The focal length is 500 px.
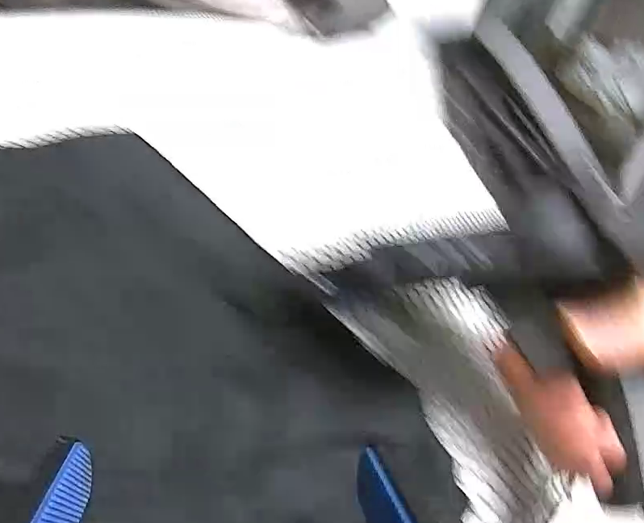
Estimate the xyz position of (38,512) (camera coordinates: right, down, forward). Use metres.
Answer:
(-0.051, 0.045, 0.072)

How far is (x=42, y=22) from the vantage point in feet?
2.085

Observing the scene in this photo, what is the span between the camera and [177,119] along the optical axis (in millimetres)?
510

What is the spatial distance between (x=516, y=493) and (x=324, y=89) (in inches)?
25.44

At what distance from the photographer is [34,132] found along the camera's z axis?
395mm

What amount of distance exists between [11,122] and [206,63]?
34.6 centimetres

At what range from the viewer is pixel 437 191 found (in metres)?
0.676

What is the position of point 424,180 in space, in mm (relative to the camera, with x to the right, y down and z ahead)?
(145, -114, 683)

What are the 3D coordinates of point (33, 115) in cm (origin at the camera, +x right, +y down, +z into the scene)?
(-27.3, -15.5, 41.9)

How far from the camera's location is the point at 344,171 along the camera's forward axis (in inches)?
22.71

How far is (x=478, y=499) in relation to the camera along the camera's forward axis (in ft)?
0.913

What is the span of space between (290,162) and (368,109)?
309 millimetres

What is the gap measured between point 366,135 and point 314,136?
0.392 feet

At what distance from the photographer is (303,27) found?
1044 millimetres

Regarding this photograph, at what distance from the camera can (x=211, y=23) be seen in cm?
88.5

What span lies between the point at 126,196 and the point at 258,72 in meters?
0.484

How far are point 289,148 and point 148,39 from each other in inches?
13.45

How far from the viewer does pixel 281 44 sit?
0.894 m
